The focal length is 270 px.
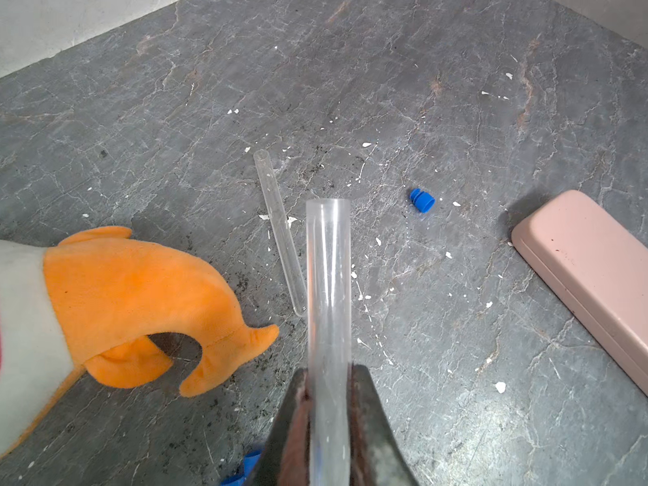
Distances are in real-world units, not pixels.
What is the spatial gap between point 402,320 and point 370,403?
5.92 inches

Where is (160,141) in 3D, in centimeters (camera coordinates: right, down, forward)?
(-16.6, -9.8, 27.9)

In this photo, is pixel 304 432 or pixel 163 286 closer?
pixel 304 432

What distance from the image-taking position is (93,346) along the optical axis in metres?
0.170

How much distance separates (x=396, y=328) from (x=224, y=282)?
0.136 meters

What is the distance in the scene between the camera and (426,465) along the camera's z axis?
0.184 m

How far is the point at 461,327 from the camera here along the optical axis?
21.5cm

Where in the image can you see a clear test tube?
[328, 273]

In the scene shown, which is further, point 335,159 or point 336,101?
point 336,101

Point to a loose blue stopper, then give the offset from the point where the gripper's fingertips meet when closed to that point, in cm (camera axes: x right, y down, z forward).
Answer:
(422, 199), offset (8.6, -8.3, 14.4)

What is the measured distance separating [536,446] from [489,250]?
13.4cm

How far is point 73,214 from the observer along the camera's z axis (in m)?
0.251

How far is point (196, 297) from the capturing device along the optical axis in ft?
0.620

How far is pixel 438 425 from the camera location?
0.192 metres

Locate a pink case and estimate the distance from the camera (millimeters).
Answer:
(616, 303), 192 millimeters

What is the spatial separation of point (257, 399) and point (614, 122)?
446 millimetres

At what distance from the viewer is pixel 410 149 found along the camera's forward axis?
10.88 inches

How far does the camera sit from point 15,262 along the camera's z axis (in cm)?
15.7

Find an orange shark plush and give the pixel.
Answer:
[132,295]

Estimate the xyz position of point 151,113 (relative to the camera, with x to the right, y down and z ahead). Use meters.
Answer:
(-0.185, -0.131, 0.293)

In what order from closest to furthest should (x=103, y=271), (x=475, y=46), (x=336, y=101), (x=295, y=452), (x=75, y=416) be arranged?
1. (x=295, y=452)
2. (x=103, y=271)
3. (x=75, y=416)
4. (x=336, y=101)
5. (x=475, y=46)
